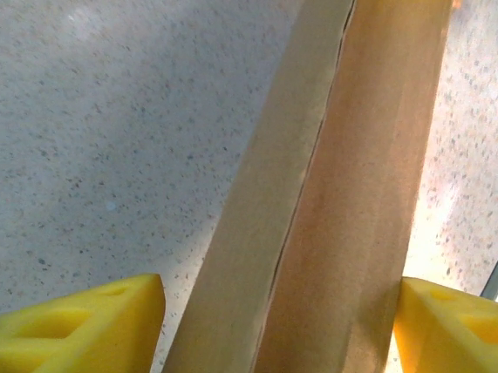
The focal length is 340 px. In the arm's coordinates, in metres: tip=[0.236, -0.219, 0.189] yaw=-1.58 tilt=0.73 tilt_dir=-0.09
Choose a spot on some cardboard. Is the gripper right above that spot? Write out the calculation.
Cardboard: at (307, 251)
Where the gripper would land: (275, 295)
Gap right in the picture ≈ 0.008 m
Gap up in the picture ≈ 0.011 m
Picture right, in the arm's axes = (cos(yaw), sin(yaw)) = (cos(-1.58), sin(-1.58)) = (-0.009, -1.000)
Picture up, in the arm's axes = (-sin(yaw), cos(yaw)) = (1.000, -0.009)
Move = gap right × picture right + gap up × picture up = 0.008 × (-0.009, -1.000) + 0.011 × (1.000, -0.009) = (0.011, -0.008) m
New position = tip + move = (0.236, -0.219) + (0.011, -0.008) = (0.247, -0.227) m
Distance to move = √(0.011² + (-0.008)²) = 0.014 m
Lined up (within 0.02 m)? 0.014 < 0.02, so yes
